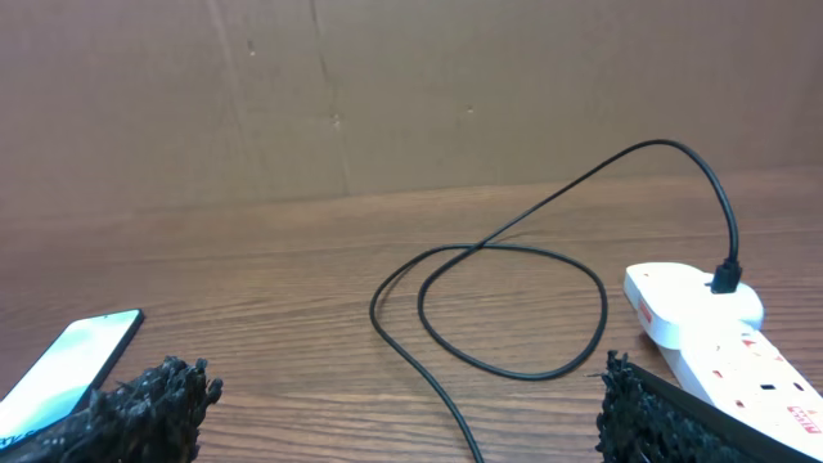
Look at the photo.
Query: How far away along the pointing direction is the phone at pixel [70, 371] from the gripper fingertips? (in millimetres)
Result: approx. 206 millimetres
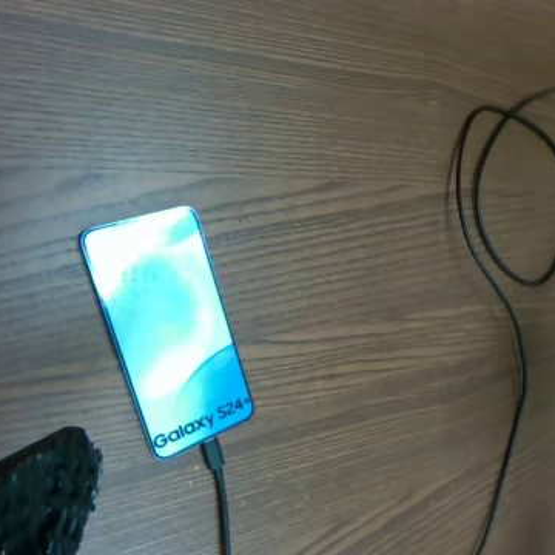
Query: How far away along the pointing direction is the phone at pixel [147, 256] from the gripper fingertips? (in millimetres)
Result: approx. 226 millimetres
